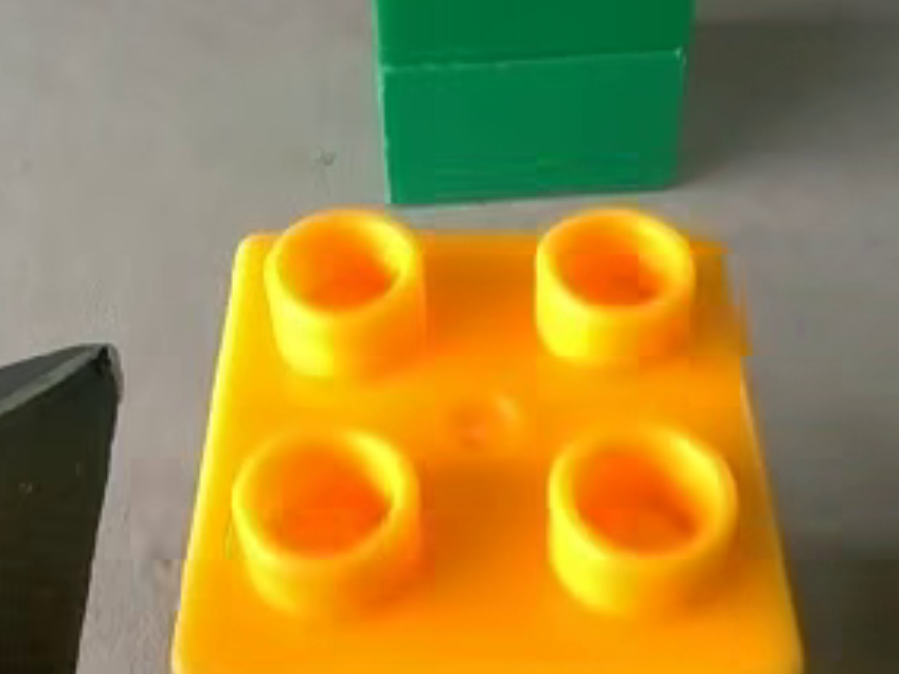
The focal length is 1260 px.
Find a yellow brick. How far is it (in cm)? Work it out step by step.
Position in the image: (487, 653)
Endpoints: (189, 561), (779, 561)
Size in the image = 779 - 189 = 590 px
Real size ~ 3.4 cm
Depth = focal length * real size / size in the image = 1260 * 3.4 / 590 = 7.3 cm
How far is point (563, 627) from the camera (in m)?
0.07
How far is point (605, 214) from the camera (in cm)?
8.5
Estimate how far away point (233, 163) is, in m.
0.15
